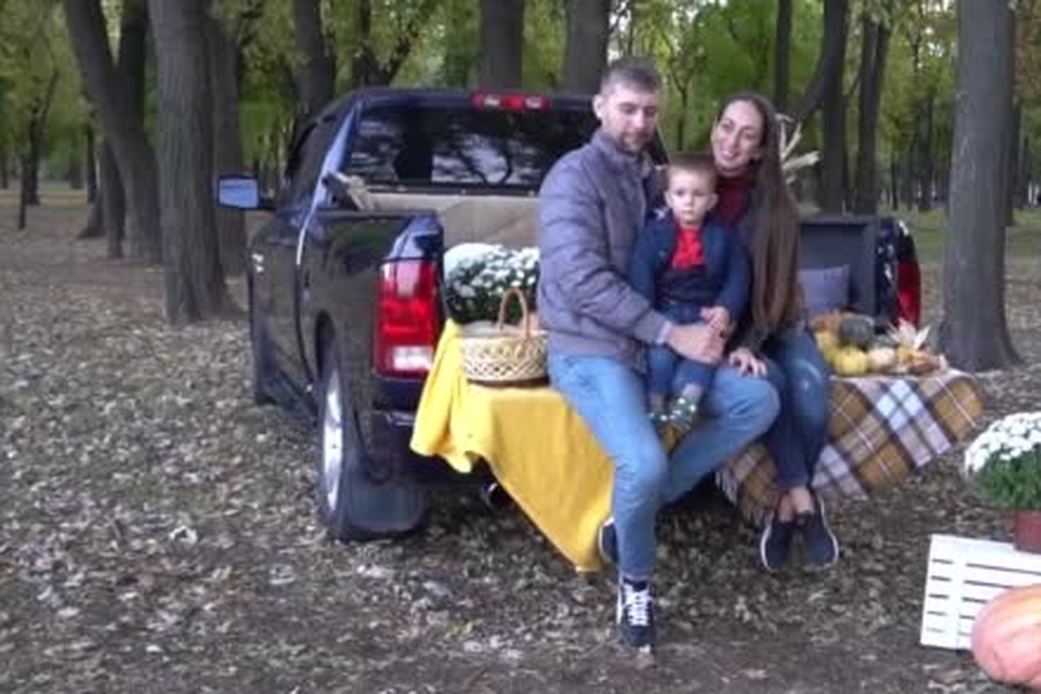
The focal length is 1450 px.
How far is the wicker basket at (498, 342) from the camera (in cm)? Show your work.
Edges: (514, 286), (513, 385)
Real span ≈ 32.8 cm
Span in pixels = √((514 − 513)² + (385 − 286)²) = 99 px
Depth = focal length × real span / span in pixels = 1450 × 32.8 / 99 = 480.4 cm
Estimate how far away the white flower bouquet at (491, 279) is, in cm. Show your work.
Edges: (443, 285), (537, 285)
Real span ≈ 33.4 cm
Span in pixels = 537 − 443 = 94 px
Depth = focal length × real span / span in pixels = 1450 × 33.4 / 94 = 515.2 cm
